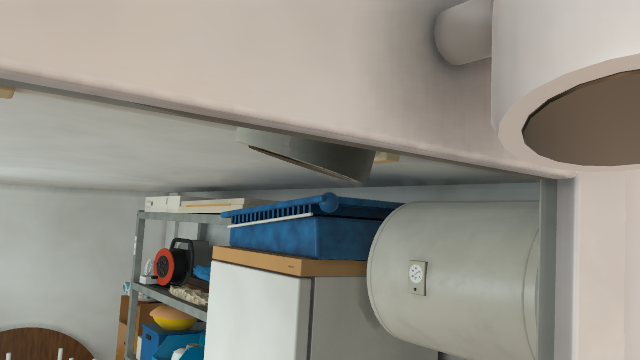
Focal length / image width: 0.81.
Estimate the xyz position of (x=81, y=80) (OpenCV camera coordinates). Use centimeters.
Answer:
(-6.4, -2.6, 14.0)

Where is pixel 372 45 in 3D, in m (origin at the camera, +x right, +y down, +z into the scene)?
(0.020, -0.051, 0.199)

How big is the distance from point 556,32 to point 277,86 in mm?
85

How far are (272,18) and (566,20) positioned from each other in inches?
3.50

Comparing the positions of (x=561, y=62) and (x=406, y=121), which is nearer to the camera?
(x=561, y=62)

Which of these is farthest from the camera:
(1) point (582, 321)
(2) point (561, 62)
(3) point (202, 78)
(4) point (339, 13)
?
(1) point (582, 321)

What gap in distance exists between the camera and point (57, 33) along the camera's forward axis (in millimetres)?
136

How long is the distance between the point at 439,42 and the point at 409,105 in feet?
0.102

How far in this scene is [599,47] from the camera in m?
0.127

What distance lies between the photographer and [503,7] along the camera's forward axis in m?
0.162

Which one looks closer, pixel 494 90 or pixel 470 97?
pixel 494 90

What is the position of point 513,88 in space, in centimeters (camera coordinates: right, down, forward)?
(5.4, -2.6, 14.8)

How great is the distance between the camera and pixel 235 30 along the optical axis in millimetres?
166

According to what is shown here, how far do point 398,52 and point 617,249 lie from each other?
0.633 feet

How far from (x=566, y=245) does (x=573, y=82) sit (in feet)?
0.566

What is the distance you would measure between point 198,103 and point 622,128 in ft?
0.415

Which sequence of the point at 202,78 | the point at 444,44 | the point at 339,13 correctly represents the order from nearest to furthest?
the point at 202,78
the point at 339,13
the point at 444,44

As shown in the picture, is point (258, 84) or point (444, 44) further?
point (444, 44)

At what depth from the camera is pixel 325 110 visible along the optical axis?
0.607 feet

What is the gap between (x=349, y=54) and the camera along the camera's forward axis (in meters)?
0.192

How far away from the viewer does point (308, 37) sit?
0.597ft

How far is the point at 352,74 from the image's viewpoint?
0.632 ft

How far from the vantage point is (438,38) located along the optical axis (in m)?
0.216
